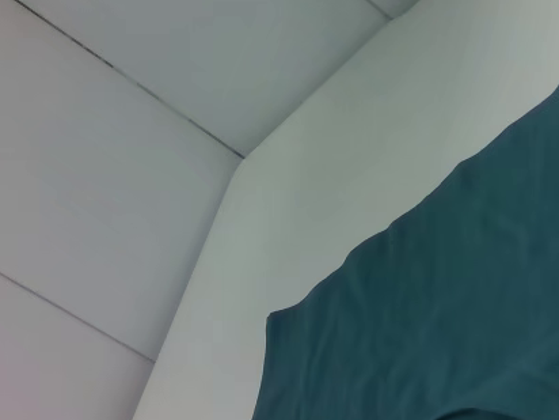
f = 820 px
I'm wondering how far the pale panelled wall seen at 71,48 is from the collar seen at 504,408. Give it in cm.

Just about 99.9 cm.

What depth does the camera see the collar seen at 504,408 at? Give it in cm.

44.9 cm.

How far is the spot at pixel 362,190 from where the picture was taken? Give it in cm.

About 83.1 cm.

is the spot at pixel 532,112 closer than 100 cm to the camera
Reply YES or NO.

YES.

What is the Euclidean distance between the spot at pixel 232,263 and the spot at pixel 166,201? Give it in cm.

Roughly 23.1 cm in a straight line.

